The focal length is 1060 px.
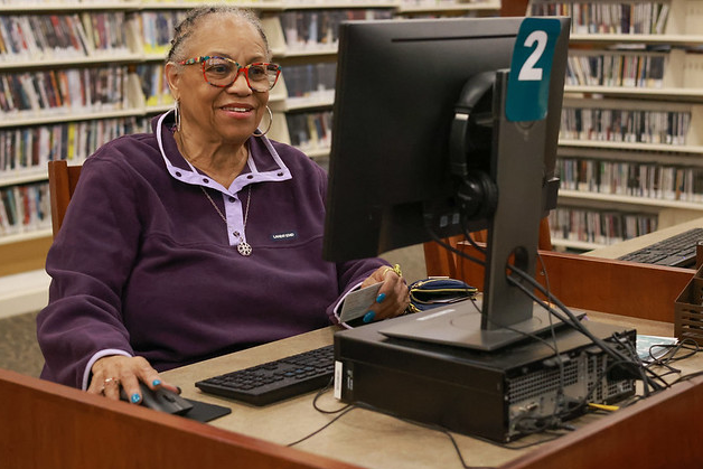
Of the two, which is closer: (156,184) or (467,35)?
(467,35)

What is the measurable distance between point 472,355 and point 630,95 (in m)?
5.11

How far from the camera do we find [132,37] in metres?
5.48

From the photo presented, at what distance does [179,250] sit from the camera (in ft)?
6.25

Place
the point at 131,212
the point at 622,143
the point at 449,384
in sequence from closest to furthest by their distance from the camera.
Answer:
the point at 449,384 → the point at 131,212 → the point at 622,143

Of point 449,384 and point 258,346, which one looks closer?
point 449,384

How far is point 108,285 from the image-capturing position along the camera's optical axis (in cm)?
182

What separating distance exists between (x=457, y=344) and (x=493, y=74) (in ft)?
1.23

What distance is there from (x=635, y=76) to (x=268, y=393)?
15.8ft

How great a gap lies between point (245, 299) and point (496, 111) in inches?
27.9

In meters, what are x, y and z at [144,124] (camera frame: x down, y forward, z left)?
(-0.59, 5.72, 1.12)

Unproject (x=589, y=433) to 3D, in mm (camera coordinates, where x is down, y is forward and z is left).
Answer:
(226, 1219, -270)

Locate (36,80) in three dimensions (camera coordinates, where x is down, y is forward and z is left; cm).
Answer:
(-75, 508, 152)

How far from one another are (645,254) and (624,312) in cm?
29

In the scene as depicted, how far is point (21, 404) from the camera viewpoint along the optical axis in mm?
1386

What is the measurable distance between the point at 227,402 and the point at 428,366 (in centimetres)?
33

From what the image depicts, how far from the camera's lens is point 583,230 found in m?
6.24

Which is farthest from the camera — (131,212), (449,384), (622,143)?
(622,143)

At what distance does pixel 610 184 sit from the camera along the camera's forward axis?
6.10m

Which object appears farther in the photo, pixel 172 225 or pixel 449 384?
pixel 172 225

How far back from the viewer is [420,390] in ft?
4.68

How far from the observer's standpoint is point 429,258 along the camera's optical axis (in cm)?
246

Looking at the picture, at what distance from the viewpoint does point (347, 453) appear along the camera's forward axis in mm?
1343
